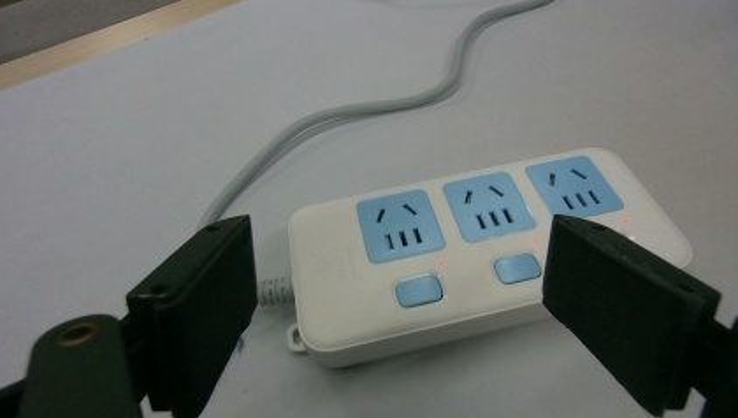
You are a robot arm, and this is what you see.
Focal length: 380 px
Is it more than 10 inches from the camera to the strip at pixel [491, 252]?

No.

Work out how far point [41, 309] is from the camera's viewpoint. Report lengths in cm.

Roughly 19.1 centimetres.

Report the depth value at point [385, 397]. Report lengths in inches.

Roughly 6.2 inches.

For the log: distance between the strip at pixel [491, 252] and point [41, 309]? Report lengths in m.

Roughly 0.220 metres.

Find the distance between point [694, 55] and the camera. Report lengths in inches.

Roughly 11.3 inches.

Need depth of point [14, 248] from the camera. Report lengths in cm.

Roughly 21.3 centimetres.

